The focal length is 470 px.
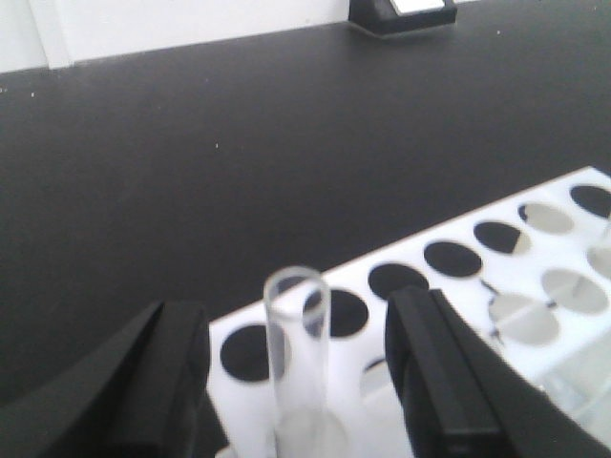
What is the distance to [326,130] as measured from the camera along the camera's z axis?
0.47m

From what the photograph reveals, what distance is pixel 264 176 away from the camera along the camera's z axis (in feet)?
1.32

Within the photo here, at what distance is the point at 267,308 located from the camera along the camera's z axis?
0.10 meters

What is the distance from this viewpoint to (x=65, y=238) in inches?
13.27

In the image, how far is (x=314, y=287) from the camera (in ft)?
0.36

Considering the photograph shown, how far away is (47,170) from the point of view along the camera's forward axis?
0.41m

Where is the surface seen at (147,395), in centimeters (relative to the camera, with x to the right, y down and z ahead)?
(-2.5, 3.1, 8.0)

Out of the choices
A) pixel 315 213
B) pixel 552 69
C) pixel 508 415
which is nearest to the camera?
pixel 508 415

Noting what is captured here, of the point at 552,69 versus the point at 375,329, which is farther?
the point at 552,69

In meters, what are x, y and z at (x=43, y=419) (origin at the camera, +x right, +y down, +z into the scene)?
(-0.036, 0.030, 0.067)

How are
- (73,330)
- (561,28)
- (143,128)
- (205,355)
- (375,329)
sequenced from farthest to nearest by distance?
(561,28), (143,128), (73,330), (375,329), (205,355)

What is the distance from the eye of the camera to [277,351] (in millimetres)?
110

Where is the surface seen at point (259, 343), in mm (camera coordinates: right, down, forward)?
(-21, 76, 268)

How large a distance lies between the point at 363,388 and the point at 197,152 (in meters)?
0.33

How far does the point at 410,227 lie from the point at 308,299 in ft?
0.84

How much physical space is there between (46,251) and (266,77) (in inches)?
13.28

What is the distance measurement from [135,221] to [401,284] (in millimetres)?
236

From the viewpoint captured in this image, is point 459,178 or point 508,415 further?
point 459,178

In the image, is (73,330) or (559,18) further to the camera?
(559,18)

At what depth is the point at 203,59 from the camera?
2.012ft

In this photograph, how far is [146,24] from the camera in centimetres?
61.6

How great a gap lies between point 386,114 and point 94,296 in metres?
0.34

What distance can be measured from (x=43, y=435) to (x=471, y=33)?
30.10 inches
